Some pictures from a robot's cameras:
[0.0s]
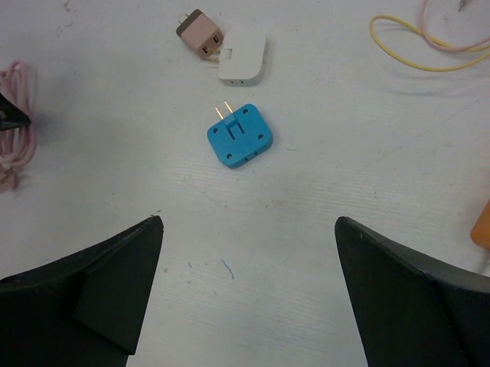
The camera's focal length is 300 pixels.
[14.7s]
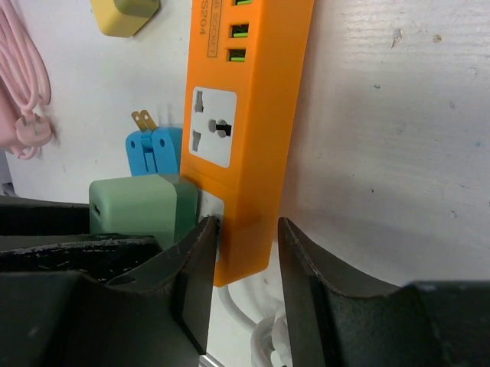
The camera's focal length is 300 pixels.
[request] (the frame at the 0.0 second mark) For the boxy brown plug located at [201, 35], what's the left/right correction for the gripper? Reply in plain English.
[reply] 5.9 cm to the left to line up with the boxy brown plug located at [201, 35].
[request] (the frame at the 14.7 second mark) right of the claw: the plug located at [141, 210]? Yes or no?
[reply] no
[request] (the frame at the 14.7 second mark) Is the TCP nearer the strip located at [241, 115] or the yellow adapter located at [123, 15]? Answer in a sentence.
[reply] The strip — that one's closer.
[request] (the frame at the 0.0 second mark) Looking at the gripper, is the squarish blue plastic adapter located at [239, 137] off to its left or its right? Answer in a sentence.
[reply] That's left.
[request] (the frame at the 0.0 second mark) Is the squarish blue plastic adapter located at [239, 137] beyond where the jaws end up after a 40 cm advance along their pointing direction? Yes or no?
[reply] no
